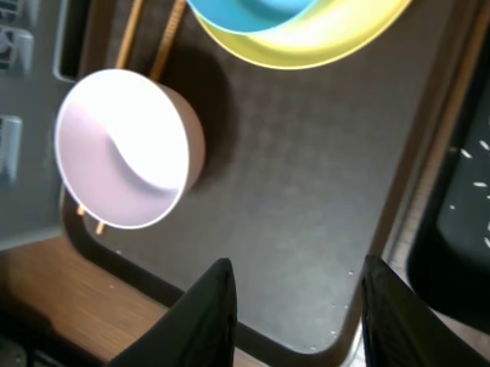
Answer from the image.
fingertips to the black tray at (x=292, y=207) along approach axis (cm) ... 18.0
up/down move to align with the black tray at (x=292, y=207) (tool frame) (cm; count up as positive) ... -9.4
